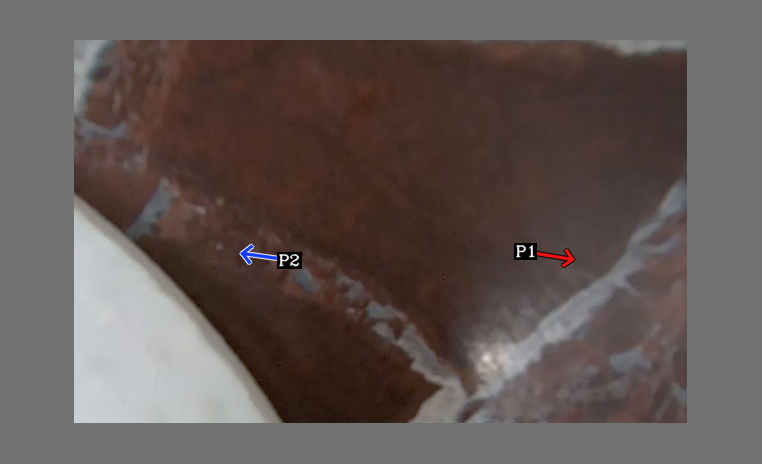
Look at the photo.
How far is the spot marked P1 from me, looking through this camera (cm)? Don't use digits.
Eight centimetres
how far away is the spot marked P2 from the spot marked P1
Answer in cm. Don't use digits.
Five centimetres
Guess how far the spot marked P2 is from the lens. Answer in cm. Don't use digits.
Seven centimetres
